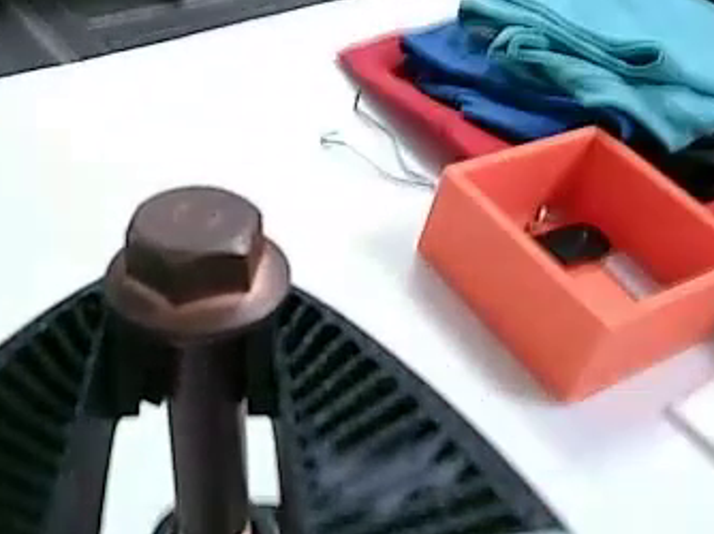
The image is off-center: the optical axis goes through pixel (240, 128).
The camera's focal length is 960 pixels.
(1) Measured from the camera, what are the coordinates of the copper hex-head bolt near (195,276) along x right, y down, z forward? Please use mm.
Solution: [-6, 18, 117]
